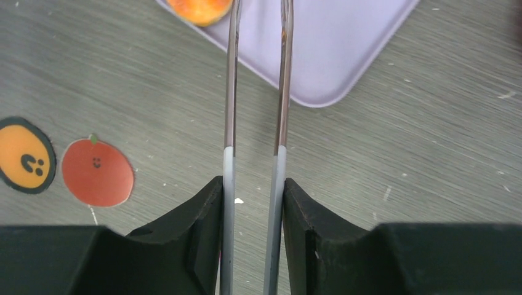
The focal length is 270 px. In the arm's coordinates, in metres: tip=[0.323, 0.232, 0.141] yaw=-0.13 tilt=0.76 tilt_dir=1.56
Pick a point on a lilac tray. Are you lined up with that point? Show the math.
Lilac tray: at (345, 29)
Going straight down, the gripper lands at: (268, 153)
Offset right in the image ~ 0.071 m
Offset up in the image ~ 0.117 m
Image right, in the arm's axes = (cos(yaw), sin(yaw)) = (cos(-0.13), sin(-0.13)) = (0.992, -0.130)
Image up, in the arm's axes = (-sin(yaw), cos(yaw)) = (0.130, 0.992)
Move = offset right * image right + offset up * image up = 0.071 * (0.992, -0.130) + 0.117 * (0.130, 0.992) = (0.086, 0.107) m
Target = tip + move = (0.323, 0.232) + (0.086, 0.107) = (0.409, 0.339) m
Distance to move = sqrt(0.086**2 + 0.107**2) = 0.137 m
Lined up (within 0.02 m)? 0.137 >= 0.02, so no
